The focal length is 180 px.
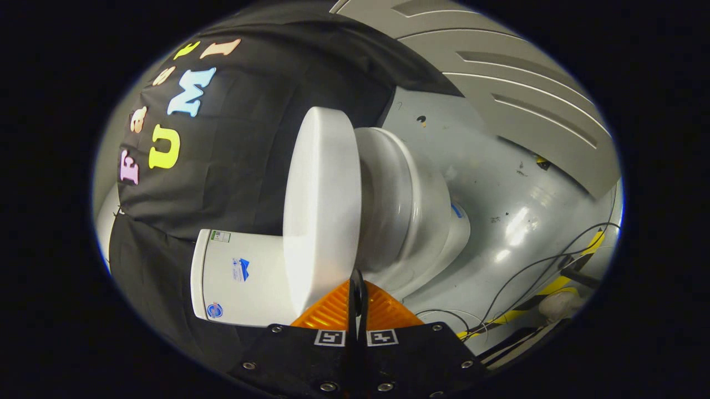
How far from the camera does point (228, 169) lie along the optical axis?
0.842m

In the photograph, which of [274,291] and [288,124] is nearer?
[274,291]

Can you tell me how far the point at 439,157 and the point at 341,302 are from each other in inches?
26.19

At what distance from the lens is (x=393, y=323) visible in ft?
0.263

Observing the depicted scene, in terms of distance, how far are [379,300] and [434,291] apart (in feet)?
1.589

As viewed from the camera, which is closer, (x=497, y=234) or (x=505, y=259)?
(x=505, y=259)

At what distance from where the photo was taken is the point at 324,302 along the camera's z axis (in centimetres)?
10.3

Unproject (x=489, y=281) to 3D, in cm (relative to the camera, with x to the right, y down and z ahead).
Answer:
(34.3, 22.7, 35.3)

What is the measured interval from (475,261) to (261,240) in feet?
2.094

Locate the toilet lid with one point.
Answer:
[321,205]

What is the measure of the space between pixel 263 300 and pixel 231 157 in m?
0.902

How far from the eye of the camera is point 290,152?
3.101 ft

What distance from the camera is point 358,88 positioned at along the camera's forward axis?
0.866 meters

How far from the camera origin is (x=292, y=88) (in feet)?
2.396

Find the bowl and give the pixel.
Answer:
[405,210]

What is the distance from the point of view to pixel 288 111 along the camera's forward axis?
80.6 centimetres

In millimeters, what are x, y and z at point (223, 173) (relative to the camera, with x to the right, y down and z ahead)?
(-808, -229, 838)

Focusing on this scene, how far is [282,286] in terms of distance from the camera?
1.354ft

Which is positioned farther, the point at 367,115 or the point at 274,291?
the point at 367,115
